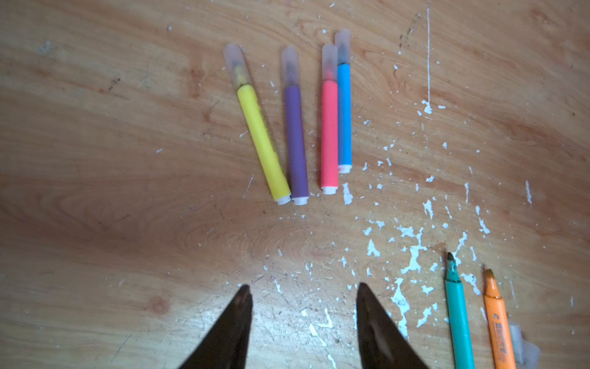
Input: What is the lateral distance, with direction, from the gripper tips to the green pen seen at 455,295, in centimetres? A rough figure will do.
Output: For the fingers to line up with the green pen seen at 455,295, the hand should shift 16 cm right.
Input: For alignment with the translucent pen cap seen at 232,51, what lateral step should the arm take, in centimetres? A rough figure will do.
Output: Measured left/right from the fingertips, the translucent pen cap seen at 232,51 sits 6 cm left.
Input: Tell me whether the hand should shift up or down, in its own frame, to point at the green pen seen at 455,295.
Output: To aim directly at the green pen seen at 455,295, the end effector must shift, in its own frame, down.
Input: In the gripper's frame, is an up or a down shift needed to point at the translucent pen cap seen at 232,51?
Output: In gripper coordinates, pointing straight at the translucent pen cap seen at 232,51 requires the gripper to move up.
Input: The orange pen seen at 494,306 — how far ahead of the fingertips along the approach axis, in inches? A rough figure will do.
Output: In the gripper's forward direction, the gap from the tips to the orange pen seen at 494,306 measures 3 in.
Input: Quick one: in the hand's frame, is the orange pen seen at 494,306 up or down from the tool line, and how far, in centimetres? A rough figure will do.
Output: The TCP, moving up or down in the end effector's frame to center on the orange pen seen at 494,306, needs to go 13 cm down.
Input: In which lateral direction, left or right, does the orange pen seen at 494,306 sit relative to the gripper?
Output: Relative to the gripper, the orange pen seen at 494,306 is on the right.
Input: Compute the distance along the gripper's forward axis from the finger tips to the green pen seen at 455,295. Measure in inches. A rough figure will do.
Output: The approach depth from the fingertips to the green pen seen at 455,295 is about 3 in.
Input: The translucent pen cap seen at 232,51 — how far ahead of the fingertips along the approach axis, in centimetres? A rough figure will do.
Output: The fingertips would draw level with the translucent pen cap seen at 232,51 after a forward move of 15 cm.
